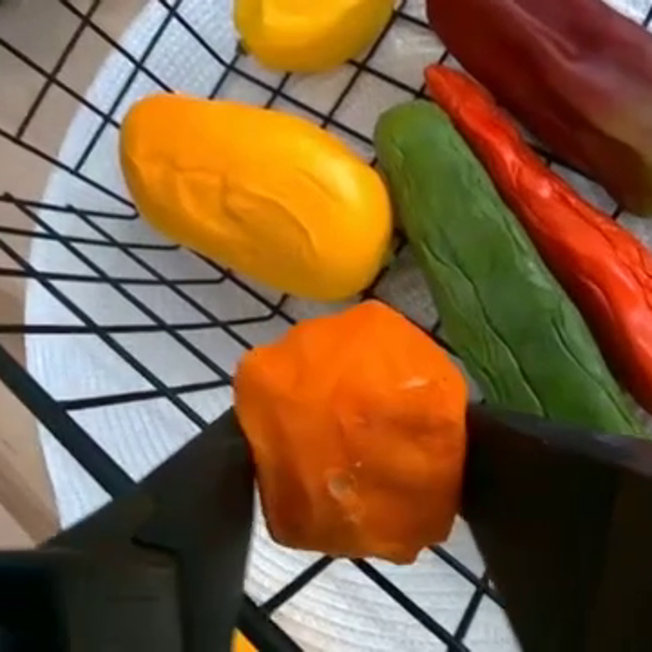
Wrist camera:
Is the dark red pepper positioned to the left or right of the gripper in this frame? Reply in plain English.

Relative to my fingers, the dark red pepper is on my right.

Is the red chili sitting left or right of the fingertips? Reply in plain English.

Compared with the jaws, the red chili is off to the right.

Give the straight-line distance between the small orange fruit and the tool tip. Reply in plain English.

The distance separating the small orange fruit from the fingertips is 0.8 inches.

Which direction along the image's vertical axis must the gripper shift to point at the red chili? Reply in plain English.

In the gripper's camera frame, the direction toward the red chili is up.

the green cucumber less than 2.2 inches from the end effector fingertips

no

